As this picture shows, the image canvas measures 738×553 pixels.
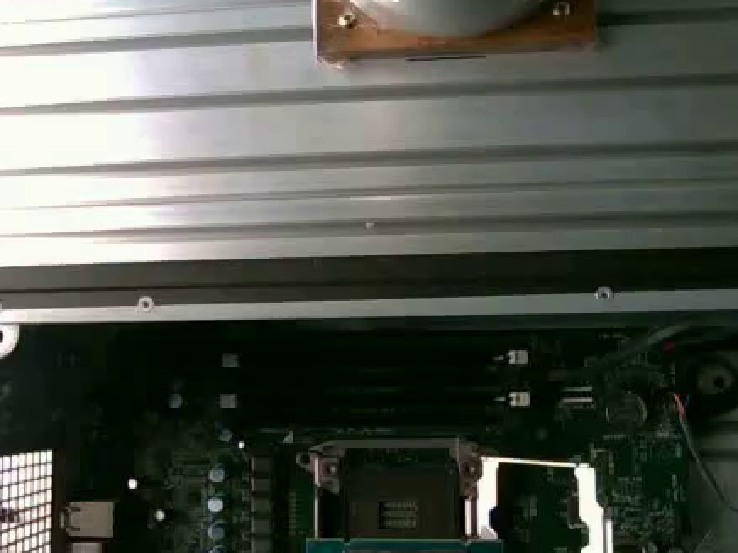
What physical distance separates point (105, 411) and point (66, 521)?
60 mm

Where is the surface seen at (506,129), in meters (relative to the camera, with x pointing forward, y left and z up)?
(0.389, -0.077, 0.082)

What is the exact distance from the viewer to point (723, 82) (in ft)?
1.28

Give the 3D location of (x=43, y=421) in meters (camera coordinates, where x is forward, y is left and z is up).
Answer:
(0.263, 0.134, -0.060)

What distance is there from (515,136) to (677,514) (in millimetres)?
216

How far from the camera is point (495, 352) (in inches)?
13.56

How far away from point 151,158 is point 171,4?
97mm

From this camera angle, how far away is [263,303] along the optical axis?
202mm

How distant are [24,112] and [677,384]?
1.309 feet

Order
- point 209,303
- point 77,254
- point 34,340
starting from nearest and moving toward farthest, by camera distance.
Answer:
point 209,303, point 34,340, point 77,254

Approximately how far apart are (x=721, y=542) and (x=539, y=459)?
103 mm

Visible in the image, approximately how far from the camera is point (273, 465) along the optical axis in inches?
13.16

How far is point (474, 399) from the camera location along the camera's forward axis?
1.113ft

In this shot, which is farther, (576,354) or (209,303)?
(576,354)

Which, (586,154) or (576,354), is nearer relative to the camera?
(576,354)

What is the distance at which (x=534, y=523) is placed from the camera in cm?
33.1

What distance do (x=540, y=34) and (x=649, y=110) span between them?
0.242 feet

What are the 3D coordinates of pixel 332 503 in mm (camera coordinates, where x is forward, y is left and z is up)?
(331, 19, -115)

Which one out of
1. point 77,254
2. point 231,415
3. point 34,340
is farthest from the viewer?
point 77,254

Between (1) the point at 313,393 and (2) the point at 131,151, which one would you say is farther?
(2) the point at 131,151

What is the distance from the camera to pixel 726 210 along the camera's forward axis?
378 mm

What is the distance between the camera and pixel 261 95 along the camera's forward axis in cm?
39.5

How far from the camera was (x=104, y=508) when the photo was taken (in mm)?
306
